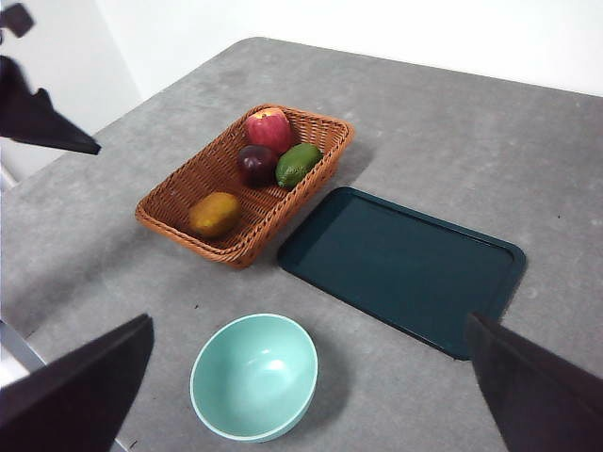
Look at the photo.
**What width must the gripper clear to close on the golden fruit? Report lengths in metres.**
0.074 m

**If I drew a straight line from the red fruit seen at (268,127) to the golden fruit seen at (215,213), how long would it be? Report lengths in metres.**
Straight line: 0.167 m.

